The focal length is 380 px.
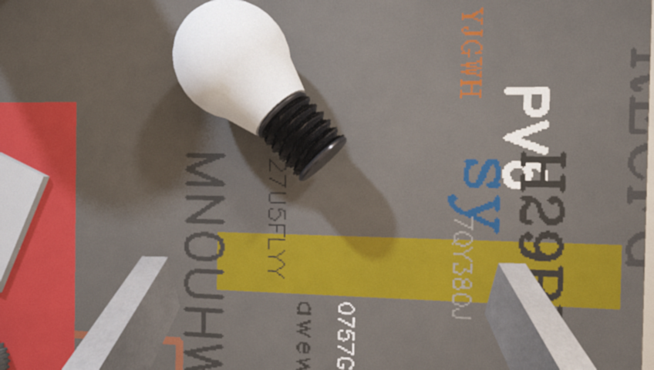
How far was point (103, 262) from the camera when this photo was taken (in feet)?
0.608

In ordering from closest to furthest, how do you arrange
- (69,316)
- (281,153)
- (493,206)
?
(281,153) → (493,206) → (69,316)

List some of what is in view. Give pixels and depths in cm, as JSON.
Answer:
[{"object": "bulb", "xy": [252, 82], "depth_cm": 13.6}]

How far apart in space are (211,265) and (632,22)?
212 mm

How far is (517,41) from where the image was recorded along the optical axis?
0.164m

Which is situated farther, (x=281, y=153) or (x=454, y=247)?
(x=454, y=247)

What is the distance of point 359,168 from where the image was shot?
172 mm

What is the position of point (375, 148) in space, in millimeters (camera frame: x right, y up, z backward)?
(22, 16, -171)

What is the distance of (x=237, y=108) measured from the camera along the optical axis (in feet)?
0.462

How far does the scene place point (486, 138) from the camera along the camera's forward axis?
16.5 centimetres

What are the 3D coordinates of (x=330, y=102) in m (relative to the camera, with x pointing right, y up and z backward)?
(0.002, 0.038, -0.173)

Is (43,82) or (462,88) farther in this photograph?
(43,82)

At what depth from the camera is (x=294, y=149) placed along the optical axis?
141 mm

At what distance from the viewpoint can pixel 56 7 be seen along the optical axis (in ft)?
0.612

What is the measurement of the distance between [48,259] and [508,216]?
0.720ft

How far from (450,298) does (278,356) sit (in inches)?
3.27

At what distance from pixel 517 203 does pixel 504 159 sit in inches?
0.77

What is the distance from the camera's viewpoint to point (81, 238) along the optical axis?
18.6 cm
